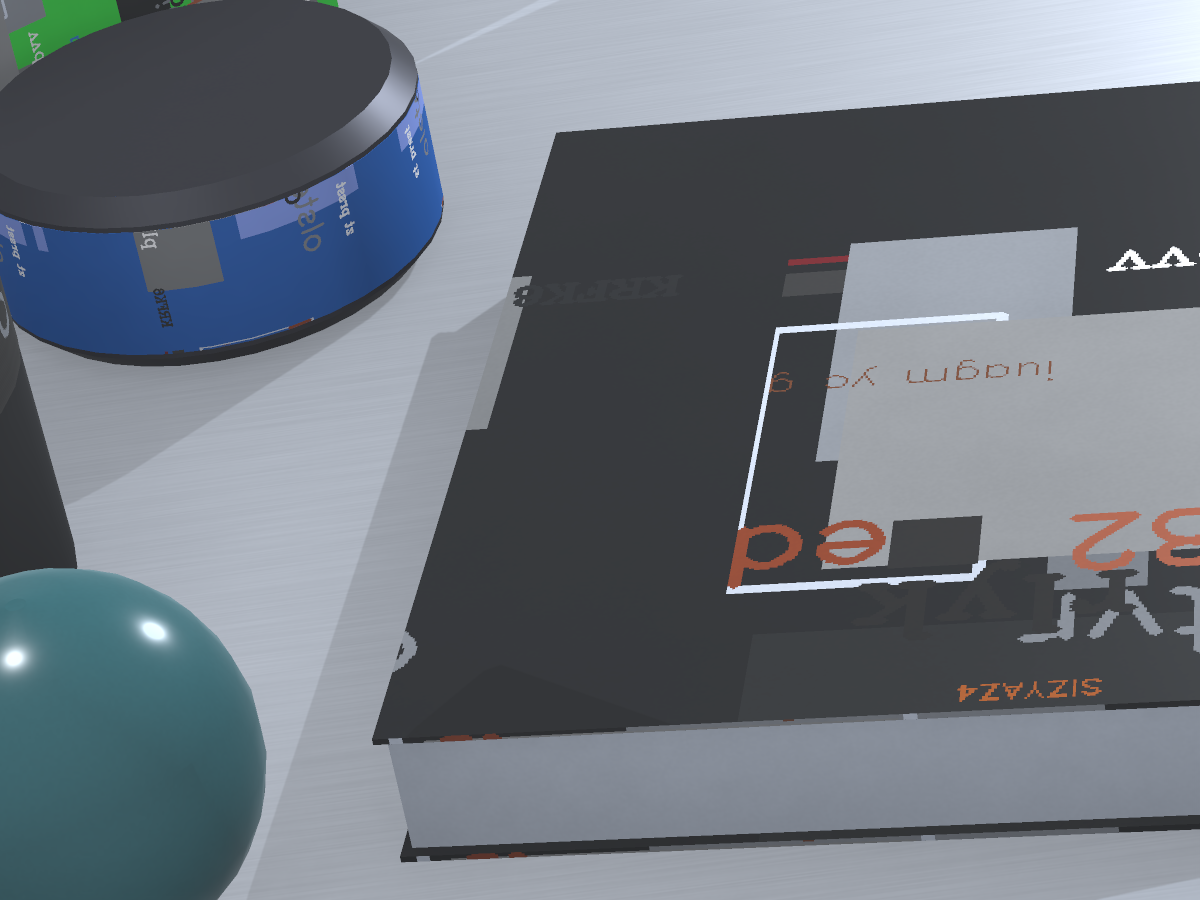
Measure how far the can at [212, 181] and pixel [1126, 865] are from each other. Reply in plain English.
Best guess: 22.6 centimetres.
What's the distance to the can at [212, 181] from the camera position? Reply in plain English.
Looks like 67.5 centimetres.
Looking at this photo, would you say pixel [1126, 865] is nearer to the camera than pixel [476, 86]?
yes
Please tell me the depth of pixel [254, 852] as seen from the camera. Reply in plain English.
Around 56.7 centimetres.
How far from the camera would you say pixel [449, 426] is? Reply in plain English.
66.0 centimetres, roughly.
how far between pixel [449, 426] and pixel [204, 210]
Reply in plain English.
Approximately 5.9 centimetres.
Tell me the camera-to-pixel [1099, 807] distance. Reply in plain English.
The camera is 53.9 centimetres from pixel [1099, 807].
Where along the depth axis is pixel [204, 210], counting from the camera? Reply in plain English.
Estimated at 67.3 centimetres.
